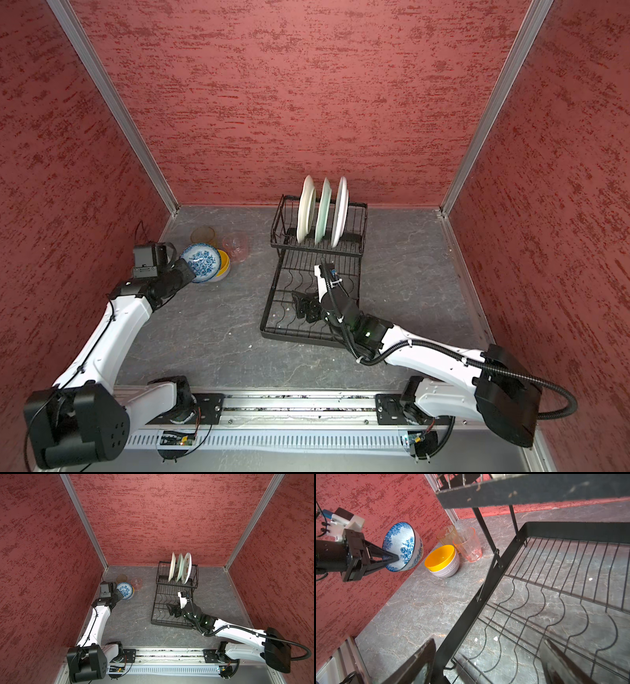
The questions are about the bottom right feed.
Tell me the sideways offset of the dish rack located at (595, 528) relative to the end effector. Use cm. Looks like 24.2 centimeters right.
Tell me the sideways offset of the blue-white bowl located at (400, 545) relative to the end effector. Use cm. Looks like 23.4 centimeters left.
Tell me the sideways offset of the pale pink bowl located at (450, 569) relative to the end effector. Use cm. Looks like 11.4 centimeters left.
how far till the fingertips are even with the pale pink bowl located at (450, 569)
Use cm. About 30.6 centimeters along the axis.
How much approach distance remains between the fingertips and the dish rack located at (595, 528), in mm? 215 millimeters from the fingertips.
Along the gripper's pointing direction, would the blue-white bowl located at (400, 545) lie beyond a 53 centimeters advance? no
